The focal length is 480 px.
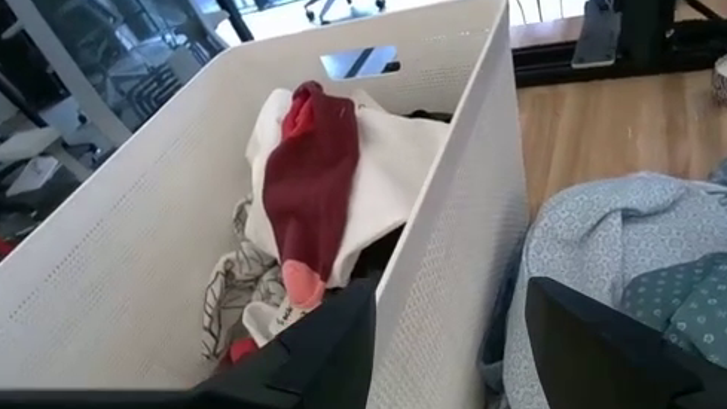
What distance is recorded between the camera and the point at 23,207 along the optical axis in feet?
9.80

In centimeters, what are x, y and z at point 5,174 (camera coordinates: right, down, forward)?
(-235.1, -19.2, 334.4)

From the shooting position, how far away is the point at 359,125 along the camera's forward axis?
1.222 ft

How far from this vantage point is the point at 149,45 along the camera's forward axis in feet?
4.62

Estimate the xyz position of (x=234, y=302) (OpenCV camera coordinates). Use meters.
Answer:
(-0.124, 0.095, 0.471)

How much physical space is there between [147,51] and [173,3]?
0.18 m

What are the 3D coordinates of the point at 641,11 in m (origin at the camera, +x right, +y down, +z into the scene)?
(0.335, -0.233, 0.559)

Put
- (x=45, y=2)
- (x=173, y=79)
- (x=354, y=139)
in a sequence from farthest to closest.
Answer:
1. (x=173, y=79)
2. (x=45, y=2)
3. (x=354, y=139)

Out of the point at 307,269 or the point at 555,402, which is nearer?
the point at 555,402

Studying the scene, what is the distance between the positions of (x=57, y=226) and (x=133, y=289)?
0.249ft

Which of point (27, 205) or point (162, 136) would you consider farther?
point (27, 205)

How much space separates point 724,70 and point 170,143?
0.57 metres

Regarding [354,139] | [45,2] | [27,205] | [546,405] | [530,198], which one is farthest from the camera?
[27,205]

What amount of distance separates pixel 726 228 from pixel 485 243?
159 mm

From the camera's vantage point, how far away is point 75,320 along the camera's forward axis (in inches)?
14.64

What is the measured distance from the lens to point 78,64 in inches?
48.47

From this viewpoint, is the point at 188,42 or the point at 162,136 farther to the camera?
the point at 188,42

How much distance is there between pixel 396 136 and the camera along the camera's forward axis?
1.217 ft

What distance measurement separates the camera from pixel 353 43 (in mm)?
445

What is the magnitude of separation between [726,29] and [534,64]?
233 millimetres

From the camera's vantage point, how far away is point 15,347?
0.34m

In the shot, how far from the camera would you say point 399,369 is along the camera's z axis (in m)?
0.22

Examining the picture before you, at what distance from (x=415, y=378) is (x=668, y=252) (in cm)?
19.5
